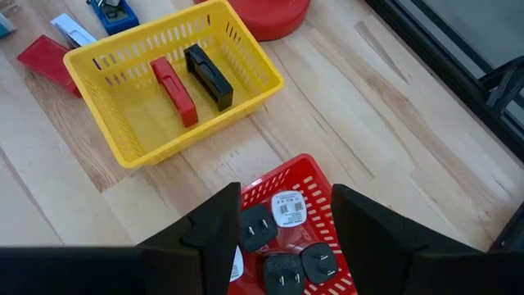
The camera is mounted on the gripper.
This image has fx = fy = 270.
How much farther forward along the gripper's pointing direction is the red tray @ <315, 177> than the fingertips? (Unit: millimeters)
about 105 millimeters

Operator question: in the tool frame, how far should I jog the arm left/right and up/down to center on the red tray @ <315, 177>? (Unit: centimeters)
right: 3.3 centimeters / down: 4.4 centimeters

